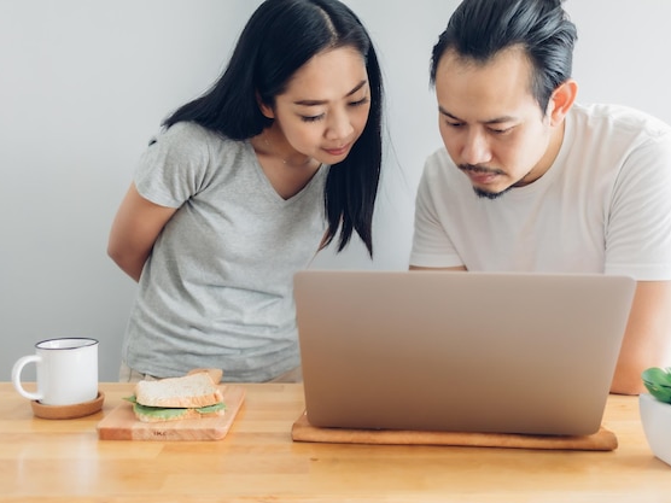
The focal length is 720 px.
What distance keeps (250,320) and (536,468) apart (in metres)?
0.88

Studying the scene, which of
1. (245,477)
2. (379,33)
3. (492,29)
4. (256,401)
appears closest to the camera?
(245,477)

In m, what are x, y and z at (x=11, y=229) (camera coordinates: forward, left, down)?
(1.93, 0.87, -0.06)

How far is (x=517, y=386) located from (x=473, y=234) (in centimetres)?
78

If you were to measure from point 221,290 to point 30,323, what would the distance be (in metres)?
0.71

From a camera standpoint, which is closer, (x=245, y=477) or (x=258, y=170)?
(x=245, y=477)

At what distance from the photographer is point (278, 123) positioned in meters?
1.56

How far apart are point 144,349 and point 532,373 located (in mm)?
978

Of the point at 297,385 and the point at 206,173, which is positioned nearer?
the point at 297,385

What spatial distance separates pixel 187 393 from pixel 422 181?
0.86m

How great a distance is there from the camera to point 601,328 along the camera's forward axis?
2.66 feet

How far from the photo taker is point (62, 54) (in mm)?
1868

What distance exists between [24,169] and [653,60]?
168 centimetres

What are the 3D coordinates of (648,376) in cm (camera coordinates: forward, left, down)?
(83, -37, 15)

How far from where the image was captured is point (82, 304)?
6.40 ft

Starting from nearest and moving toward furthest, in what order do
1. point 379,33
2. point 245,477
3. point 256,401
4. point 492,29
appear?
point 245,477 → point 256,401 → point 492,29 → point 379,33

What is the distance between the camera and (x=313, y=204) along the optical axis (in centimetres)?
162

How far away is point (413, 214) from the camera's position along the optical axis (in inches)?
75.8

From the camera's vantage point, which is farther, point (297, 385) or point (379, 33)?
point (379, 33)

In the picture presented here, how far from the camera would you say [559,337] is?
2.66ft

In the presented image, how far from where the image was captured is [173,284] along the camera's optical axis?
1.57 m

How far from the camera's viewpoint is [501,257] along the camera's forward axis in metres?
1.56

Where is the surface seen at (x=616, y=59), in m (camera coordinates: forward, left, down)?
(1.87, -0.73, -0.50)
